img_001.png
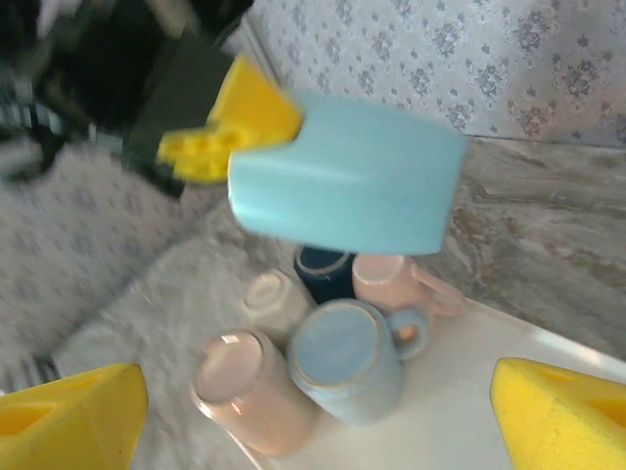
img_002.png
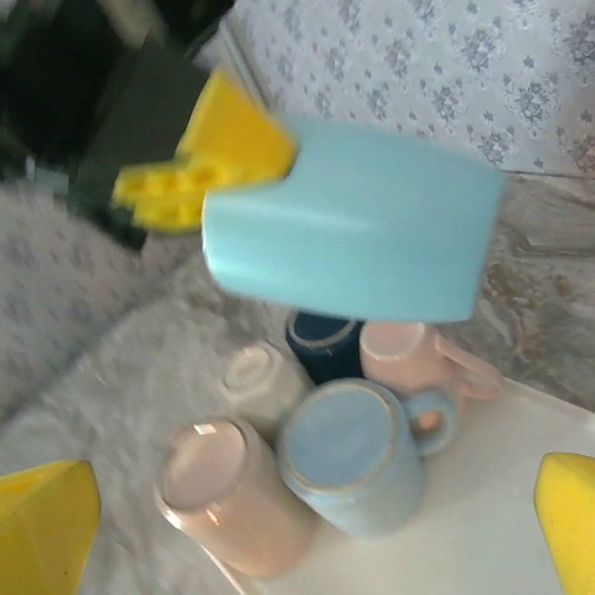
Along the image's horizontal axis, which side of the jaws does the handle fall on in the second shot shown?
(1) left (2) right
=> 2
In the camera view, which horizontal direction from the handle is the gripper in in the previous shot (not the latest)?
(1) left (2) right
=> 1
